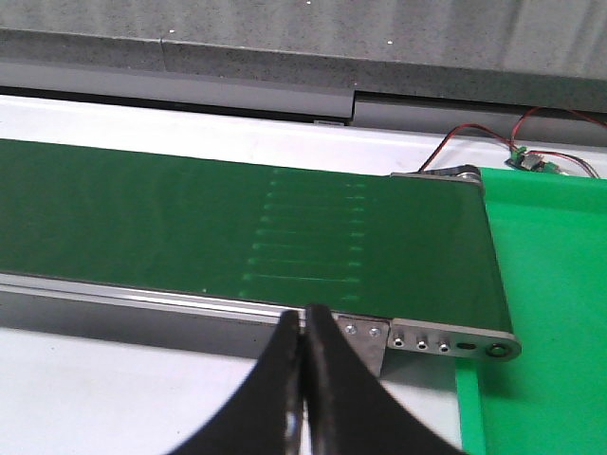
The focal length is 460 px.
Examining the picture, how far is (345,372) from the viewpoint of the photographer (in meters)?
0.08

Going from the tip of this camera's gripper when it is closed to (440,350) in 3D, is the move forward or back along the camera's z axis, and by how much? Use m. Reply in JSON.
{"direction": "forward", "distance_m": 0.177}

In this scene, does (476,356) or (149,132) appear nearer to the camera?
(476,356)

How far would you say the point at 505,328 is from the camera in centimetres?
28.7

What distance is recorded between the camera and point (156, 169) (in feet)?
1.29

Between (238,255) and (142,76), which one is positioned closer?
(238,255)

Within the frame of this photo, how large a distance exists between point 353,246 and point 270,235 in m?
0.06

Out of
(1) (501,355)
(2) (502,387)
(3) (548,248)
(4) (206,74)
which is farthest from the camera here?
(4) (206,74)

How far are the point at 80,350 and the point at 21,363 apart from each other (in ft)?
0.13

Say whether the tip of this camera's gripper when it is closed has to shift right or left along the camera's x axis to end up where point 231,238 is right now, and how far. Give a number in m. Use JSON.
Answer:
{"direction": "left", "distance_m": 0.056}

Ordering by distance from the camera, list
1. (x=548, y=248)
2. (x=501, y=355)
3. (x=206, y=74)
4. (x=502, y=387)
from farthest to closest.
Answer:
(x=206, y=74), (x=548, y=248), (x=502, y=387), (x=501, y=355)

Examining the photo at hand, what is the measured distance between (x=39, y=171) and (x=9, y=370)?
0.515 feet

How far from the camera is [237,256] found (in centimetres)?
32.8

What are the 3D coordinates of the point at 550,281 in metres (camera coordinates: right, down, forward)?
(0.201, 0.053, 0.388)

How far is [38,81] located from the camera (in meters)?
0.58

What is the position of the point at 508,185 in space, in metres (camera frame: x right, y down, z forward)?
(0.190, -0.031, 0.441)

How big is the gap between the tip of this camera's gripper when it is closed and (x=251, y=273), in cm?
20.4

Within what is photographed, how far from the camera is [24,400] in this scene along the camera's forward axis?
320mm

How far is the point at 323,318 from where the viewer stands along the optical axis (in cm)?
10.6

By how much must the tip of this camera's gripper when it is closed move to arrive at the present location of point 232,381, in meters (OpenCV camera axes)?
(-0.054, 0.085, 0.215)

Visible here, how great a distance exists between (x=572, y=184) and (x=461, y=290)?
0.672 ft

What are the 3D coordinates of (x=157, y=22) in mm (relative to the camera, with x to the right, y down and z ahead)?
(-169, -222, 531)

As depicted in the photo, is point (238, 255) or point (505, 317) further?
point (238, 255)

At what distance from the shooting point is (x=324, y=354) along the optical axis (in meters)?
0.09

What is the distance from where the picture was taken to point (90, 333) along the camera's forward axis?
1.176 ft

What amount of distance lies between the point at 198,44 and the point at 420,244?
32.3cm

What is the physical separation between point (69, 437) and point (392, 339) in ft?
0.72
